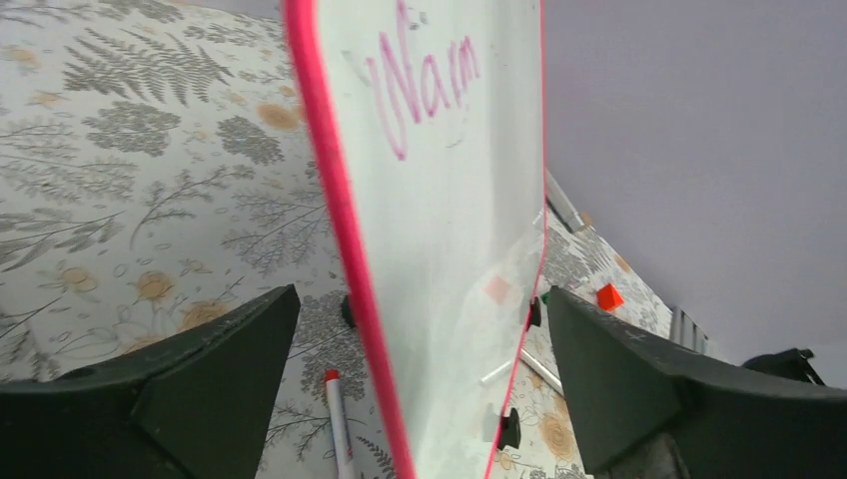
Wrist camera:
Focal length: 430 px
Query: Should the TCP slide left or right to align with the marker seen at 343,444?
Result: Left, I think.
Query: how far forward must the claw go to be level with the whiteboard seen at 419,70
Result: Looks like 6.2 cm.
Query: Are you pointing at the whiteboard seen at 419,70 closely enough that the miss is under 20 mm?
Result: no
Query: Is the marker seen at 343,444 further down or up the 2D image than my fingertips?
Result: The marker seen at 343,444 is further down in the 2D image.
